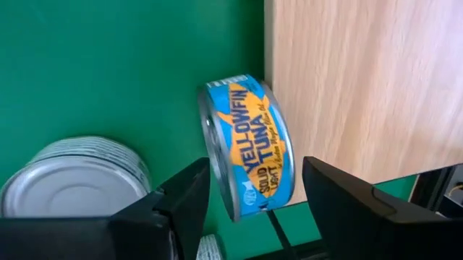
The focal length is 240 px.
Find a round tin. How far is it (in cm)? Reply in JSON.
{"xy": [244, 130], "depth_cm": 10.9}
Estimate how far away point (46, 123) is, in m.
0.159
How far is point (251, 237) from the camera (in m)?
0.254
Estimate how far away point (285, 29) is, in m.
0.127
